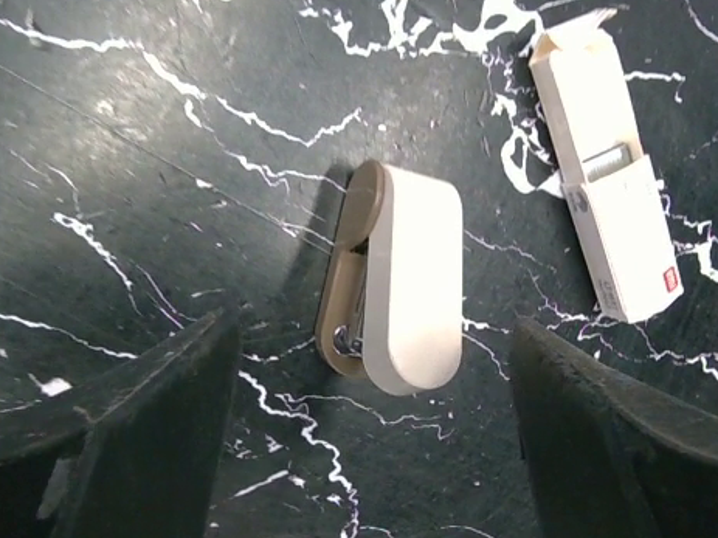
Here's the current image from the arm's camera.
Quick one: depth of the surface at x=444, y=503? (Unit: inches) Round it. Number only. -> 9
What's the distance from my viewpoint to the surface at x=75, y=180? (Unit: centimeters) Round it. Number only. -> 17
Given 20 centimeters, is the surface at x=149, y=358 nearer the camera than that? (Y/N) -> Y.
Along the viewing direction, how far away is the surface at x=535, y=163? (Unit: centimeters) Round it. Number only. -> 22
